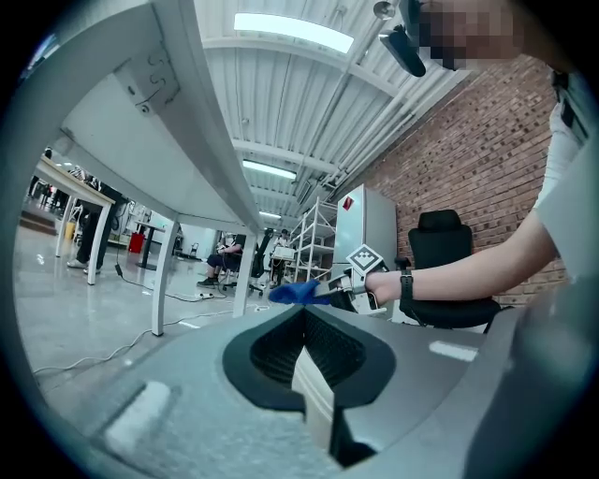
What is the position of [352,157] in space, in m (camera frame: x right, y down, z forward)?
(0.866, -1.334, 2.178)

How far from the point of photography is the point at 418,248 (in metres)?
0.906

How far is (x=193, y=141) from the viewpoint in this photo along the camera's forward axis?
154mm

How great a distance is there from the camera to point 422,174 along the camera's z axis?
1207 mm

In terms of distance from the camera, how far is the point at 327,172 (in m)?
2.914

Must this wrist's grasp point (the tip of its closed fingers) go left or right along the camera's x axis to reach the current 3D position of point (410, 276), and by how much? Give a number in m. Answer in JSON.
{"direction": "right", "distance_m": 0.216}

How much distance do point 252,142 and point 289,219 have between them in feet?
9.391

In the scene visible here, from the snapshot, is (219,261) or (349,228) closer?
(349,228)

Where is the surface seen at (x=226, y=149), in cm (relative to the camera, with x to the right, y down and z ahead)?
(-13.8, -15.8, 21.8)

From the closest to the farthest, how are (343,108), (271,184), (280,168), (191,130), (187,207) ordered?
(191,130), (187,207), (343,108), (280,168), (271,184)

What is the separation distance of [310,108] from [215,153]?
2.374 m

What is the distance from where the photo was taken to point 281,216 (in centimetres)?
491.2

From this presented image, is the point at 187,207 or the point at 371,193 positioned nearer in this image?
the point at 187,207

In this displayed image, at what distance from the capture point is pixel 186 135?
5.43 inches

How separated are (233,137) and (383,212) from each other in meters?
3.069

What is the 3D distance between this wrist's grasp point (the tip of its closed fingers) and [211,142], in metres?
0.270

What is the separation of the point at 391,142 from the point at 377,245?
5.455 ft

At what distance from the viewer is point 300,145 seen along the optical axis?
8.283 feet

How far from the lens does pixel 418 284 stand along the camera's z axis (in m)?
0.229

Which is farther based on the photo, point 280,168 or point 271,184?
point 271,184

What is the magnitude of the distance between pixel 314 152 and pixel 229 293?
9.859 feet

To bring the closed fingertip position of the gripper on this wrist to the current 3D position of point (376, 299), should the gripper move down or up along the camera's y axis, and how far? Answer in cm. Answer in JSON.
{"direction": "down", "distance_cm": 8.6}

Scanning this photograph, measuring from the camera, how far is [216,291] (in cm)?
179.2

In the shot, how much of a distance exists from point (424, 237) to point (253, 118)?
294.5 cm

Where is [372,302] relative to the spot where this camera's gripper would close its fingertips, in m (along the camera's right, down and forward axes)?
(0.149, 0.096, 0.167)

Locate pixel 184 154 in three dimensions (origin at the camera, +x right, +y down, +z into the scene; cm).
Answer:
(-17.0, -11.7, 15.5)

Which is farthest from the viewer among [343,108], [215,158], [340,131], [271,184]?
[271,184]
